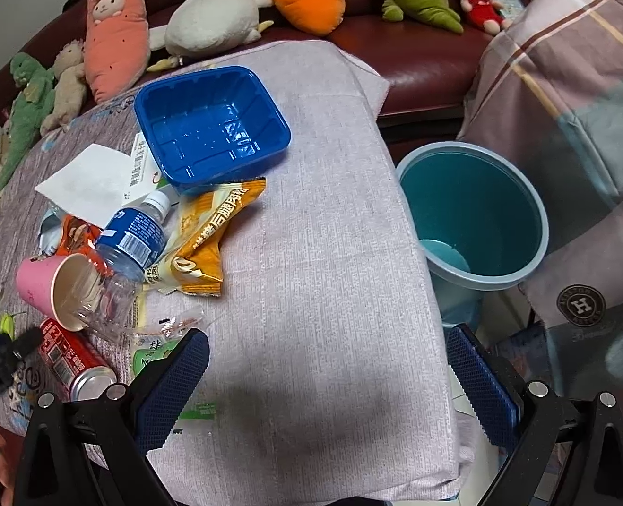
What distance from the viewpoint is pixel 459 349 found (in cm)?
9.0

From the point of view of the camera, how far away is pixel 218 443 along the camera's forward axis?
0.18 meters

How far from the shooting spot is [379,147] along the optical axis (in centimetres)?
30.9

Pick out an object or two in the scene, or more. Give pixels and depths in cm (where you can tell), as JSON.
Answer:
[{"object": "blue plastic tray", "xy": [211, 125], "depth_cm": 29.7}, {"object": "orange snack wrapper", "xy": [209, 227], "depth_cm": 21.5}, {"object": "dark red sofa", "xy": [427, 57], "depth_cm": 54.8}, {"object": "cloth-covered table", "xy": [323, 236], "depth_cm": 25.7}, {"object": "striped blanket", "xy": [616, 132]}, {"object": "clear water bottle", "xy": [131, 239]}]

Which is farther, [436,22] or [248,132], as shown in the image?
[436,22]

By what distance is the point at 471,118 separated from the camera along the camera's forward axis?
0.43m

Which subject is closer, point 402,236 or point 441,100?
point 402,236

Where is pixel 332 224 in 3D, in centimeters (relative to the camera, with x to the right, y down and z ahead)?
(1.9, -2.6, 26.4)

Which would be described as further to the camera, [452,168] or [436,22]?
[436,22]

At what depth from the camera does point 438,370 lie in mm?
194

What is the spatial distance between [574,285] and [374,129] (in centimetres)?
34.6

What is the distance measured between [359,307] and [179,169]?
0.22 metres

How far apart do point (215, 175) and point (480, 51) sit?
0.77 metres

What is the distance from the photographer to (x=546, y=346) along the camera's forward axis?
34.6 cm

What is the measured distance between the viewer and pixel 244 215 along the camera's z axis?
28.0 cm

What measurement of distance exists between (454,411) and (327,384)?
0.10 m

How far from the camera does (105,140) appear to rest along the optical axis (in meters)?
0.41

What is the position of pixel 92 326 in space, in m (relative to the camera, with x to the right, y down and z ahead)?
(-0.214, 0.072, 0.217)
